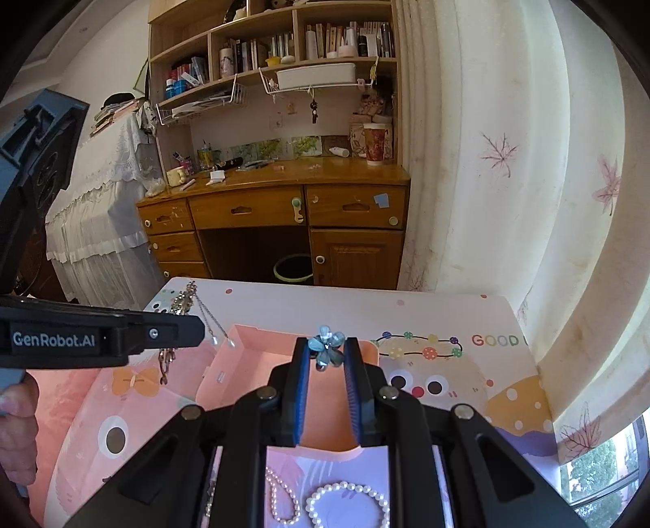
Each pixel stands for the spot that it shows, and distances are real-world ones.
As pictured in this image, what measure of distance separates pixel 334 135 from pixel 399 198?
0.61 m

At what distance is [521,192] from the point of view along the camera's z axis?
9.79 inches

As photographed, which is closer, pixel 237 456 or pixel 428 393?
pixel 237 456

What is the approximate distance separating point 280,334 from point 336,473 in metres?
0.17

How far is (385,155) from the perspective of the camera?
2.885 feet

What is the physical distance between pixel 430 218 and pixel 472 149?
1.011ft

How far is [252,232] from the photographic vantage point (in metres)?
1.28

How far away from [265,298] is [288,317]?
63 mm

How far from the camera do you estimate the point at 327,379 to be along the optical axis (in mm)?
272

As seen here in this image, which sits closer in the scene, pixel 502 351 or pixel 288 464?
pixel 288 464

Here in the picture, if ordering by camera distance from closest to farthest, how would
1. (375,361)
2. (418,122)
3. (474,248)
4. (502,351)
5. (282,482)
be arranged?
(282,482)
(375,361)
(502,351)
(474,248)
(418,122)

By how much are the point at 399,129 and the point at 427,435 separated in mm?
1008

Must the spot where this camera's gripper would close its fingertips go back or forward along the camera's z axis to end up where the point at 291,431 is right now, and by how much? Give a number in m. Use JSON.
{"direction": "back", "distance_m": 0.062}

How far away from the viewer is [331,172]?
0.81m

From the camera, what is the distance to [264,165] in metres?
1.00

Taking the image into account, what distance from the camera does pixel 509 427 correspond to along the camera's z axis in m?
0.18

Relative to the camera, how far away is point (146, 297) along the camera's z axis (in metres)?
1.10

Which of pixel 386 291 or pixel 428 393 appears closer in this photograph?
pixel 428 393

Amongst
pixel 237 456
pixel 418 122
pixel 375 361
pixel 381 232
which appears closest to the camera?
pixel 237 456

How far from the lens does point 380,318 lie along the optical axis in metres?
0.35

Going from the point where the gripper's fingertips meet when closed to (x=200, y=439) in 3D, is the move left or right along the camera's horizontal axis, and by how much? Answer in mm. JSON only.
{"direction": "left", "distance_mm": 37}

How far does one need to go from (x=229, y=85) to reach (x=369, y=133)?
66.5cm

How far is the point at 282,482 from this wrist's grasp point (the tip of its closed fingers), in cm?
16.6

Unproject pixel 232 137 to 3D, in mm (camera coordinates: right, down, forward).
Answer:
(-519, -790, 1149)

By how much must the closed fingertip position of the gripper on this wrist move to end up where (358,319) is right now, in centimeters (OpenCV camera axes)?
(4.5, 2.0, 21.9)

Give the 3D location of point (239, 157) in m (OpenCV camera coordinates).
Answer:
(-0.450, -0.633, 1.121)

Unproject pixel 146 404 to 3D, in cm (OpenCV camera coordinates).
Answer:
(-23.7, 16.4, 23.4)
